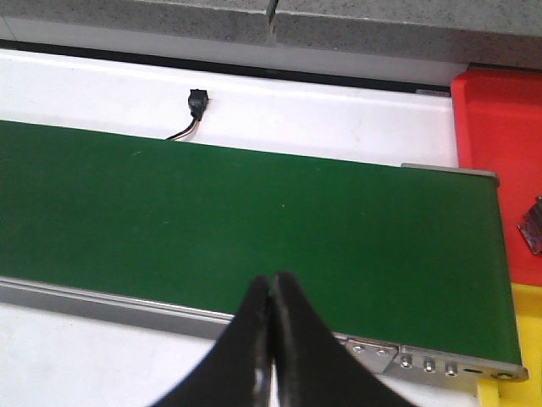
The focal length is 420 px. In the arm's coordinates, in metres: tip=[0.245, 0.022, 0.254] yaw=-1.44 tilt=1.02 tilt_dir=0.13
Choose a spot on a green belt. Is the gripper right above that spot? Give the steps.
Green belt: pixel (254, 220)
Where the gripper would land: below the image
Error right in the image ≈ -0.017 m
Error up in the image ≈ 0.141 m
Image right, in the arm's axes = (cos(yaw), sin(yaw)) = (cos(-1.44), sin(-1.44)) = (0.130, -0.991)
Image up, in the arm's axes = (-sin(yaw), cos(yaw)) = (0.991, 0.130)
Move = error right * image right + error up * image up = -0.017 * (0.130, -0.991) + 0.141 * (0.991, 0.130) = (0.138, 0.035) m
Target = tip + move = (0.245, 0.022) + (0.138, 0.035) = (0.383, 0.057) m
Distance to move = sqrt(0.138^2 + 0.035^2) = 0.142 m
Lined up (within 0.02 m)? 0.142 >= 0.02, so no
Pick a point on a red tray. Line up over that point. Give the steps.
Red tray: pixel (499, 160)
Where the gripper would land: below the image
Error right in the image ≈ 0.234 m
Error up in the image ≈ 0.251 m
Image right, in the arm's axes = (cos(yaw), sin(yaw)) = (cos(-1.44), sin(-1.44)) = (0.130, -0.991)
Image up, in the arm's axes = (-sin(yaw), cos(yaw)) = (0.991, 0.130)
Move = error right * image right + error up * image up = 0.234 * (0.130, -0.991) + 0.251 * (0.991, 0.130) = (0.279, -0.199) m
Target = tip + move = (0.245, 0.022) + (0.279, -0.199) = (0.524, -0.177) m
Distance to move = sqrt(0.279^2 + (-0.199)^2) = 0.343 m
Lined up before moving (within 0.02 m)? 0.343 >= 0.02, so no
